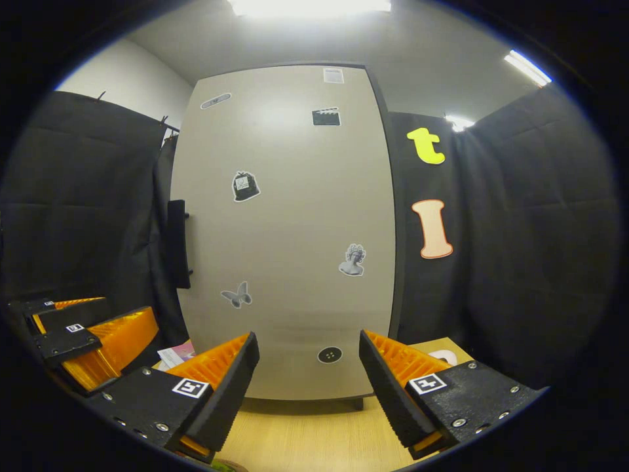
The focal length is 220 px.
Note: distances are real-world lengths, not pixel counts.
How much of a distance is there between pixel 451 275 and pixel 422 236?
23.4 centimetres

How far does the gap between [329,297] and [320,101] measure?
0.36 m

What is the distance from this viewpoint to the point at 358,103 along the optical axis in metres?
0.29

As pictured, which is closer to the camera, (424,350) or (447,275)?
(424,350)

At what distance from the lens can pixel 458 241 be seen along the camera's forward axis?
76.3cm

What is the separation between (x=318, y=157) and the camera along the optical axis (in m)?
0.29

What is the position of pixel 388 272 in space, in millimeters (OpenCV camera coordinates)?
(109, 60, 289)

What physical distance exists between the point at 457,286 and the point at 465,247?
7.71 inches

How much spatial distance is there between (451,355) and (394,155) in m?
0.59

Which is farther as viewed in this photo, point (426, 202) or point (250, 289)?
point (426, 202)

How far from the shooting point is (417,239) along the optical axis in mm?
781

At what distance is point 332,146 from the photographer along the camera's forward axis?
29.1cm

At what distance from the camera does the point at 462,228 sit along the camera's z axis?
77.1cm

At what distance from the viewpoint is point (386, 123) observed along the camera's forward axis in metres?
0.28

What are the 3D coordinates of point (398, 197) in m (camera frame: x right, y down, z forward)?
(0.125, -0.065, 0.288)

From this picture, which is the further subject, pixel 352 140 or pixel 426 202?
pixel 426 202

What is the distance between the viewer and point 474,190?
0.75 m
